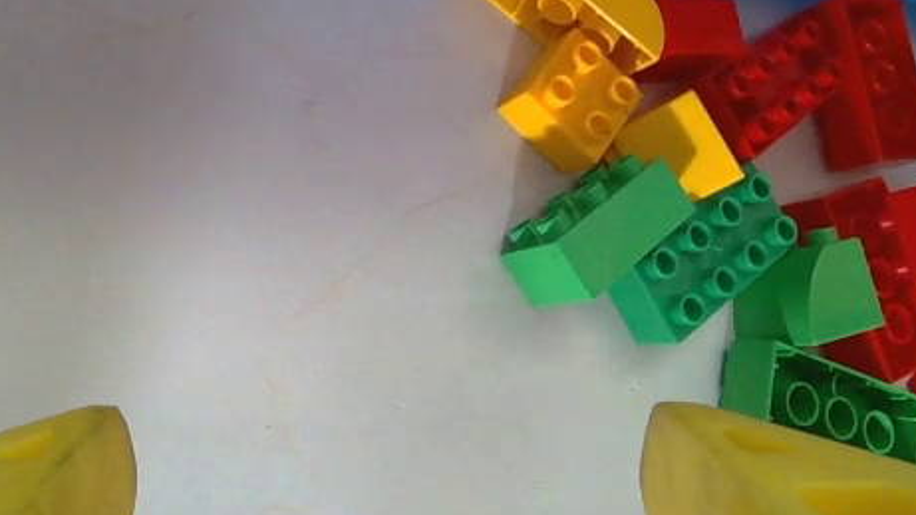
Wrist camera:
gripper too close to the green brick at pixel [565, 255]. which way should it move sideways, left or right? left
Horizontally in the image, which side of the yellow lego at pixel [676, 134] is the gripper on? left
Direction in the image for moving the green brick at pixel [565, 255] to the yellow lego at pixel [676, 134]? Answer up or down. up
